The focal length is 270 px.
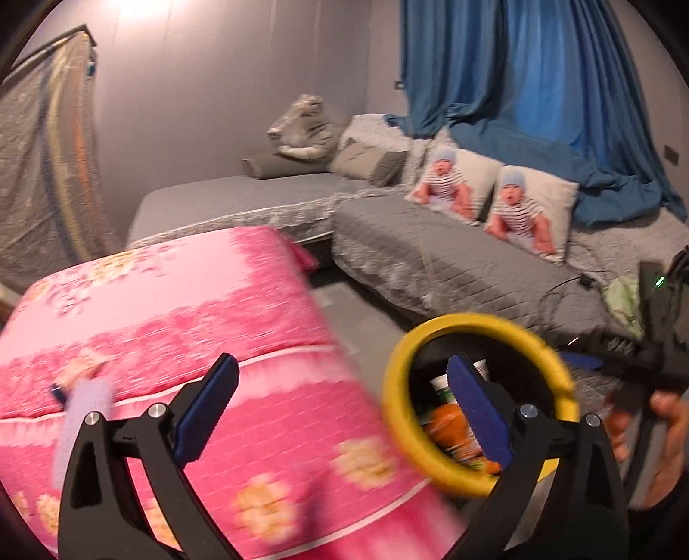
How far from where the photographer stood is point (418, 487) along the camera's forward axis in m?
0.16

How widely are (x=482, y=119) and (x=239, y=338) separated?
5.360ft

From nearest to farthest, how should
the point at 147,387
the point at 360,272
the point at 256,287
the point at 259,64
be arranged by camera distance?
the point at 147,387, the point at 256,287, the point at 360,272, the point at 259,64

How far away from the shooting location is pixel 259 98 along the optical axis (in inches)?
60.24

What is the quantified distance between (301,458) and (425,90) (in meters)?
2.02

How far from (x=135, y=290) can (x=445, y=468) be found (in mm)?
482

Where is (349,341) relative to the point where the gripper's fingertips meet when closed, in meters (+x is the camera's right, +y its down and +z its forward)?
(0.018, 0.216, 0.931)

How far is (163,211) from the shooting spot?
3.394 feet

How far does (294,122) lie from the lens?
5.165ft

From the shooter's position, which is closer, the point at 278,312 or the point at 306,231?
the point at 278,312

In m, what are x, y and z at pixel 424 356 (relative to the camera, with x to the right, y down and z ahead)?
(0.112, 0.108, 0.348)

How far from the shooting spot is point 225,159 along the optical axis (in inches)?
64.37

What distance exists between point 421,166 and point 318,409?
1.53 metres

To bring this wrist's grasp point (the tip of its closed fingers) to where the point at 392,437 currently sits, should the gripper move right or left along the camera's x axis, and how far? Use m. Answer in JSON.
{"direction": "right", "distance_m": 0.046}

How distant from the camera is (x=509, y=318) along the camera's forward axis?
0.65m

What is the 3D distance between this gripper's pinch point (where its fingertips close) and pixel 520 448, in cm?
9.6

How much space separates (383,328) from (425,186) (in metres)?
0.72

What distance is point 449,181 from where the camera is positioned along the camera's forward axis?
1.13 m

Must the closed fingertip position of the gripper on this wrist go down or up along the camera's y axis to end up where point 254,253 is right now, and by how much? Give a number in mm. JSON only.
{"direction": "up", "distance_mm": 81}

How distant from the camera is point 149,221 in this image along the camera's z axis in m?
0.93

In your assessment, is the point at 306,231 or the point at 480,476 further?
the point at 306,231

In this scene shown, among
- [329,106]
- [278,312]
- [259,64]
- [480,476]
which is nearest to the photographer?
[480,476]

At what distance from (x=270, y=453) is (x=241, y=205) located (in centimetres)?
111.4

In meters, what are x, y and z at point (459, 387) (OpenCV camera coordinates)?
(0.047, 0.044, 0.095)

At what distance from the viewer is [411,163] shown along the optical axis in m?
1.48

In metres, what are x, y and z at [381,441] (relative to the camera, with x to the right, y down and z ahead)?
(0.032, 0.142, 0.199)

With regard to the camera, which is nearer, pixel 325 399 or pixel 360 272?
pixel 325 399
